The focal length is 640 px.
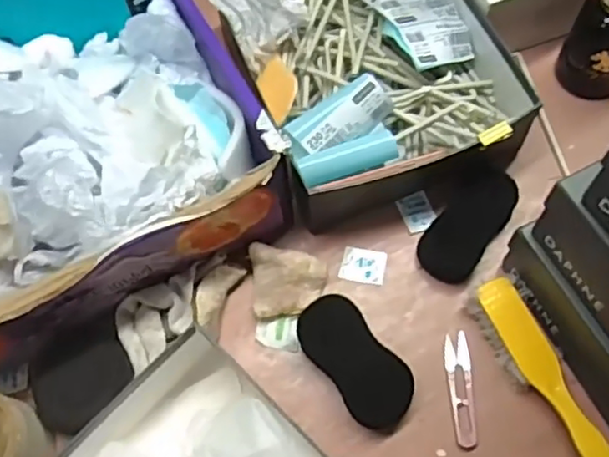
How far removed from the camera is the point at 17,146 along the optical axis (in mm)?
586

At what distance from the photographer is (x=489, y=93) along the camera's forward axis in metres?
0.70

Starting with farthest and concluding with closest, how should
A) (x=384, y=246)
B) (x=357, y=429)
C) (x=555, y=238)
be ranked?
(x=384, y=246) > (x=357, y=429) > (x=555, y=238)

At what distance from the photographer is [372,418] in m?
0.61

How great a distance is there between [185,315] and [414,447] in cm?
24.9

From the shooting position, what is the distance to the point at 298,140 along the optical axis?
644 millimetres

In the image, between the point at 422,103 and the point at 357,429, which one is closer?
the point at 357,429

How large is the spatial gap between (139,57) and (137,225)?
0.617ft

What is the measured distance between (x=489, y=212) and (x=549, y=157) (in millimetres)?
104

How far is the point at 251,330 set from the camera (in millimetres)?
646

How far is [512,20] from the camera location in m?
0.74

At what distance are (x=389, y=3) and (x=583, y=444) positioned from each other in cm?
47.3

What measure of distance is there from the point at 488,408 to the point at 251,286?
25.5 cm

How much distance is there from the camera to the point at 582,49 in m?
0.68

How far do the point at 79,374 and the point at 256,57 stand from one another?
0.38m

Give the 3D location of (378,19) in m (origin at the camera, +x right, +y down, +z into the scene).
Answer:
(0.083, -0.234, 0.702)

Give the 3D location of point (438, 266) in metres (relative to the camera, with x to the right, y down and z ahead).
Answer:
(0.138, 0.038, 0.664)

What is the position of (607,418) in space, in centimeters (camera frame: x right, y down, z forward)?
(27.5, 17.1, 59.0)

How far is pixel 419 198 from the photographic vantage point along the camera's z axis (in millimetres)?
697

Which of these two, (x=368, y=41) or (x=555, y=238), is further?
(x=368, y=41)

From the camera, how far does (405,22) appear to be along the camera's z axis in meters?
0.68

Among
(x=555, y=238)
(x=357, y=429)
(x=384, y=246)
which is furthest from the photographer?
(x=384, y=246)

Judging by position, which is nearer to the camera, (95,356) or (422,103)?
(95,356)
